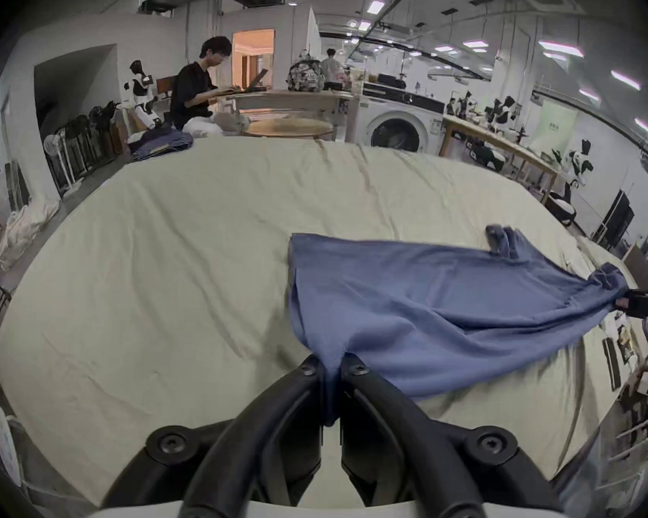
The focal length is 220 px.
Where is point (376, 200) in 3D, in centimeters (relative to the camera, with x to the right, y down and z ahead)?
(12.2, -13.6, 49.0)

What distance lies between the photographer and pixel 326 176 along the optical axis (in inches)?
22.06

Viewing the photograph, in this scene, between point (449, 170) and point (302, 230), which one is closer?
point (302, 230)

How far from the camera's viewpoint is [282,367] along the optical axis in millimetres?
229

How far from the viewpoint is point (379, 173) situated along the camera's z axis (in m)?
0.613

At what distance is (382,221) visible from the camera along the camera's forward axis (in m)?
0.435

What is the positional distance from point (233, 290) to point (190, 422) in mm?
182

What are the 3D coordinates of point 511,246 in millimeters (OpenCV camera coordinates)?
(441, -30, 389)

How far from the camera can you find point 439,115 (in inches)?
44.67

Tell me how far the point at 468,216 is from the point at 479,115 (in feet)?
22.235

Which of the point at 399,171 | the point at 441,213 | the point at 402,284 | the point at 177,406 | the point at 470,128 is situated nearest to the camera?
the point at 177,406

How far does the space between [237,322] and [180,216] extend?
0.922 ft

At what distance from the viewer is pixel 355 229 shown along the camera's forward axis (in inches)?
16.00

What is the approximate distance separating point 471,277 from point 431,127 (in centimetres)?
137.9

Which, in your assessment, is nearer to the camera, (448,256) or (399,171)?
(448,256)

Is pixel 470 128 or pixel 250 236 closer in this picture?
pixel 250 236

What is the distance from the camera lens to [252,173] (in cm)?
53.9

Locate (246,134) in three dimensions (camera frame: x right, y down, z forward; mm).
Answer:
(-596, -955, 1439)

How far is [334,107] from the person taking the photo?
1.294 meters

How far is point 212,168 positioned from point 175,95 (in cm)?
130.1

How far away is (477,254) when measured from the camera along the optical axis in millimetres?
365

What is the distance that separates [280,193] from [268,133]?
123.6cm

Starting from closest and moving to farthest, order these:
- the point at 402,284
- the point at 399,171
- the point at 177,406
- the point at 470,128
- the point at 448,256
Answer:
the point at 177,406, the point at 402,284, the point at 448,256, the point at 399,171, the point at 470,128
